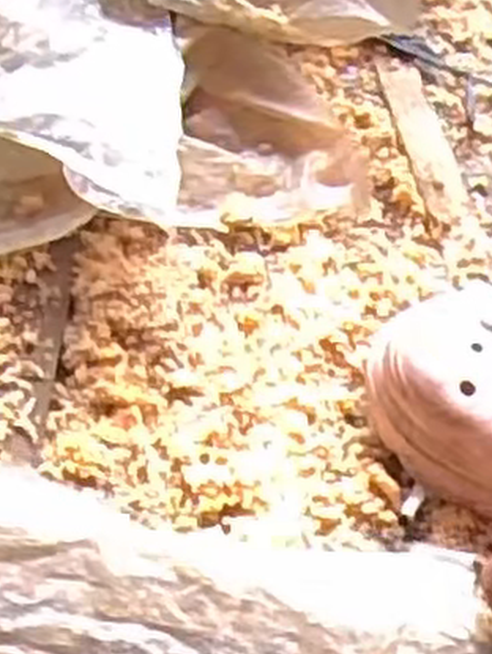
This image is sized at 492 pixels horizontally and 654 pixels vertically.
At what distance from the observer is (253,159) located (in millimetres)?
642

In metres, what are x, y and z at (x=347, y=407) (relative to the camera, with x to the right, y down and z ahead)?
(0.054, 0.042, 0.571)

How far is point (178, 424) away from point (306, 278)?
0.120m

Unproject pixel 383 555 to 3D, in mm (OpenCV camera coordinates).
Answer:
(66, 108, 514)

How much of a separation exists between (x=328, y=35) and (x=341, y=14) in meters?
0.016

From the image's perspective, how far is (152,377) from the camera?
0.568 meters

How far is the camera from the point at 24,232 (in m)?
0.564

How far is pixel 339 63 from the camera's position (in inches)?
27.37

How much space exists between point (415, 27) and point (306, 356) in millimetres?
279

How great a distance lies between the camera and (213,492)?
535 mm

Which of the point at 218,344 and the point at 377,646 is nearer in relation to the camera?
the point at 377,646

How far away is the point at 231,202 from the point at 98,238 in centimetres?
8.2

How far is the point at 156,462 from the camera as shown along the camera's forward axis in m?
0.544

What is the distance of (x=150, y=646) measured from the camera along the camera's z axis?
1.532 feet

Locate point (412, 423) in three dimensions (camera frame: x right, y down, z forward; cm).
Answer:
(8.2, 4.7, 53.2)

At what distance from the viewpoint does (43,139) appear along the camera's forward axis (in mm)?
539

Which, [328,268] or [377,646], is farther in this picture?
[328,268]

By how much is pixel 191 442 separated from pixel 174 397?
0.087ft

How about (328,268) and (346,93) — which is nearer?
(328,268)

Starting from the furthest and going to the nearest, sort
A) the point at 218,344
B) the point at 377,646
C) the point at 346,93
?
the point at 346,93 → the point at 218,344 → the point at 377,646

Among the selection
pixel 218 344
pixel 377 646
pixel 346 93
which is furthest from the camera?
pixel 346 93

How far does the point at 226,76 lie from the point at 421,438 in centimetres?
25.3

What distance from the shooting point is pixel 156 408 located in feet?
1.831
